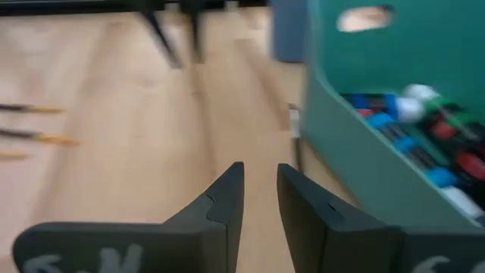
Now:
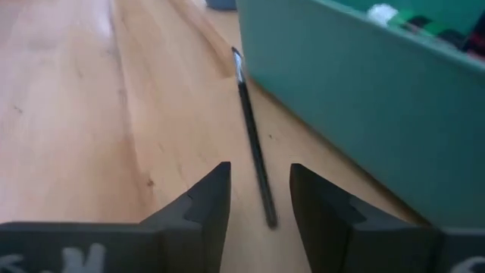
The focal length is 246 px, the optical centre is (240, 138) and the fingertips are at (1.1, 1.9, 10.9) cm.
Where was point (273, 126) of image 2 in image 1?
[317, 177]
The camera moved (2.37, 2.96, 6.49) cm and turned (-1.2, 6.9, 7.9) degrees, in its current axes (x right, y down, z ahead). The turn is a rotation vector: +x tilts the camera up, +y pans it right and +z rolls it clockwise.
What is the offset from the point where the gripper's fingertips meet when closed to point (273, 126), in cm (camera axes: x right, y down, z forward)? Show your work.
In image 1: (317, 177)
Lens distortion: small
Without the rotation = (317, 177) rotated by (1.2, -6.9, -7.9) degrees = (290, 162)
Shift in y = 162 - 126 = 36 px
Pixels from centre = 162 - 138 = 24 px
Depth = (focal length × move down - pixels from centre × move ahead) / shift = (246 × 2.96 - 24 × 6.49) / 36 = (728.16 - 155.76) / 36 = 572.4 / 36 = 15.9 cm
Right of the camera = (x - centre x) × depth / focal length = (273 - 240) × 15.9 / 246 = 2.1 cm
Down from the camera = (y - centre y) × depth / focal length = (126 - 138) × 15.9 / 246 = -0.8 cm
From the fingertips = (right, down, depth) - fingertips = (2.1, -0.8, 15.9) - (1.1, 1.9, 10.9) = (1.0, -2.7, 5.0) cm
Is that point where the fingertips would close? no
